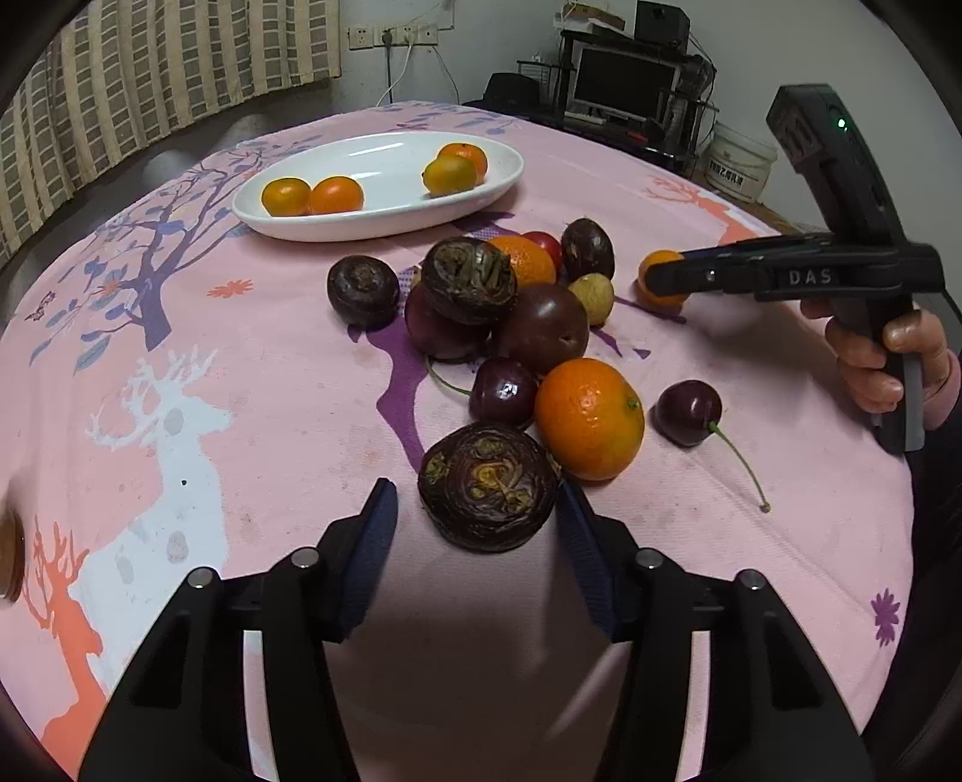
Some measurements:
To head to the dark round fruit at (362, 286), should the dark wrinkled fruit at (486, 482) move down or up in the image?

up

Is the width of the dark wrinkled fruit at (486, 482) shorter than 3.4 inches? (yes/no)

Yes

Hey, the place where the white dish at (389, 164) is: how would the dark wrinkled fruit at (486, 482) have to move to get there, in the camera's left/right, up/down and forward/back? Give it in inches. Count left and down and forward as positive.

3.7, -10.7, 8.8

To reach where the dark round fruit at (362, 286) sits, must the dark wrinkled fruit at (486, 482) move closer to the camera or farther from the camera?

farther

